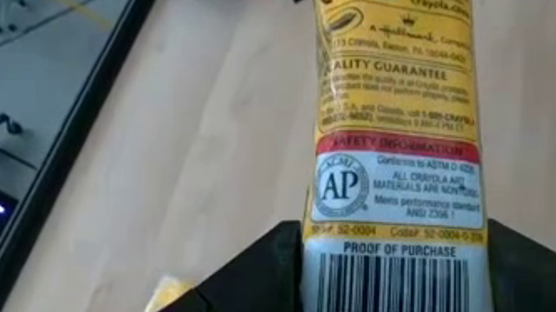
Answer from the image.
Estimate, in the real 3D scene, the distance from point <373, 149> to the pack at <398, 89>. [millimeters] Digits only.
11
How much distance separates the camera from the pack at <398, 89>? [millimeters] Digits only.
87
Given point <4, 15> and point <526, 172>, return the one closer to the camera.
point <526, 172>
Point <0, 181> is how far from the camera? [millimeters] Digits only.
2927
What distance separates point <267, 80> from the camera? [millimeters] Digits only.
373
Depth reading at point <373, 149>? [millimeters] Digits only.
84
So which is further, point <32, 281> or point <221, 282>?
point <32, 281>
